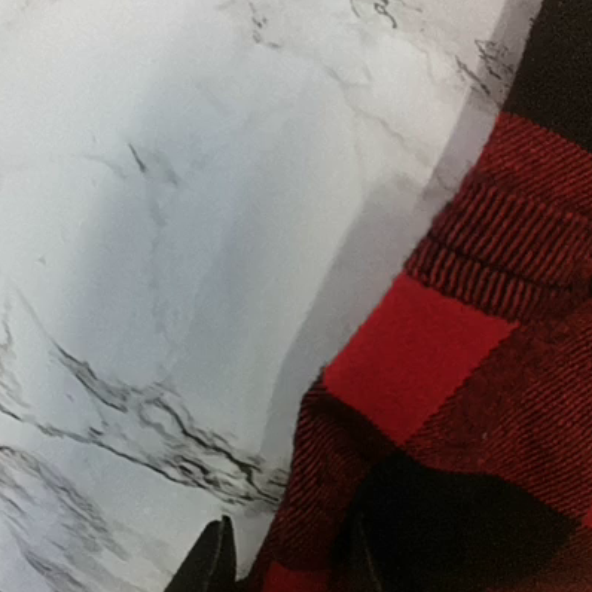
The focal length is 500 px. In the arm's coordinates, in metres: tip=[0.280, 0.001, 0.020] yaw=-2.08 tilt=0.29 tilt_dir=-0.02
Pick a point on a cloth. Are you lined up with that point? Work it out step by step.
Cloth: at (524, 449)
Spot straight below the gripper: (292, 543)
Gap right in the image ≈ 0.043 m
Gap up in the image ≈ 0.023 m
Image right, in the arm's axes = (cos(yaw), sin(yaw)) = (cos(-2.08), sin(-2.08)) = (-0.487, -0.873)
Image up, in the arm's axes = (-sin(yaw), cos(yaw)) = (0.873, -0.487)
Move = gap right × image right + gap up × image up = 0.043 × (-0.487, -0.873) + 0.023 × (0.873, -0.487) = (-0.001, -0.049) m
New position = tip + move = (0.280, 0.001) + (-0.001, -0.049) = (0.279, -0.048) m
Length of the move = √((-0.001)² + (-0.049)²) = 0.049 m
Lined up (within 0.02 m)? 0.049 ≥ 0.02, so no
